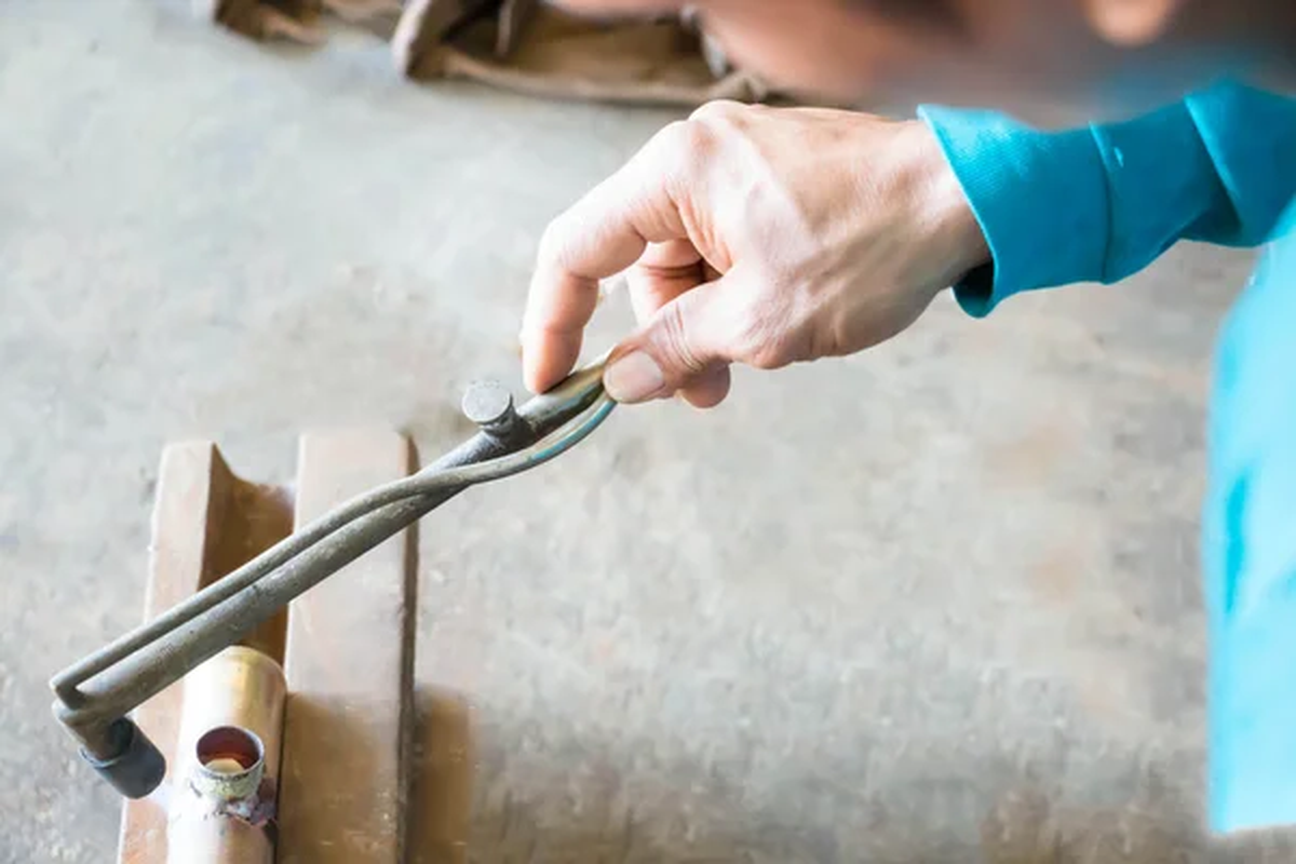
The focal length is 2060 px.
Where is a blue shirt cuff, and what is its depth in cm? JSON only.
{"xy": [1024, 201], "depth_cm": 81.0}
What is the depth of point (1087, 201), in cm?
81.4
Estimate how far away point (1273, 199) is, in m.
0.82
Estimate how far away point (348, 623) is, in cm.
101.1
